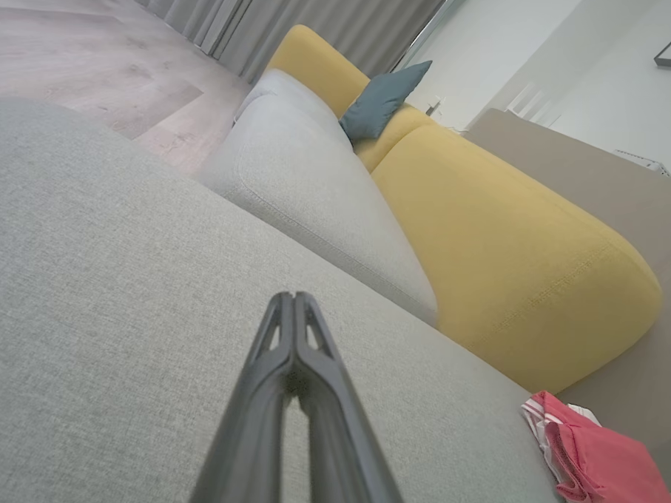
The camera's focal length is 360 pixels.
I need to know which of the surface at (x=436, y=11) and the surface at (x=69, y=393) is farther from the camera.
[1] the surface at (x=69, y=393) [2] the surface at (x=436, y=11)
2
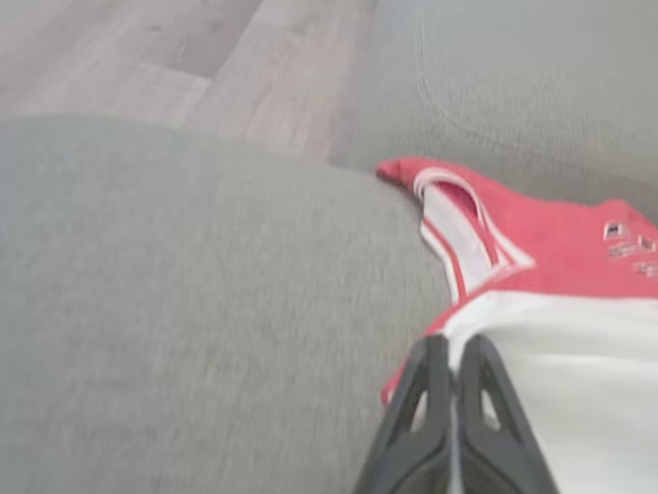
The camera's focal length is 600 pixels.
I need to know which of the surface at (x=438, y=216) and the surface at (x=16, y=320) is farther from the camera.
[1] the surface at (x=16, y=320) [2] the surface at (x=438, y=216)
2
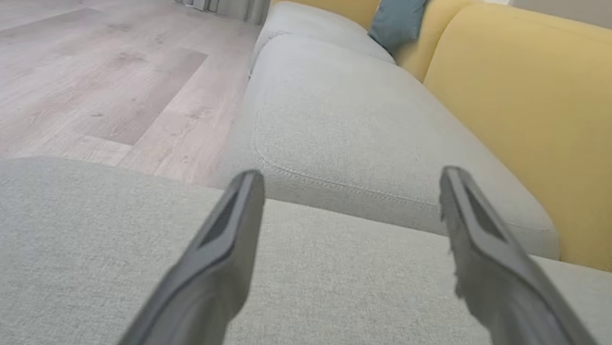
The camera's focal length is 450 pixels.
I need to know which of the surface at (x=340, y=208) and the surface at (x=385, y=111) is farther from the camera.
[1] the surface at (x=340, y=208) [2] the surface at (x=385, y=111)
2
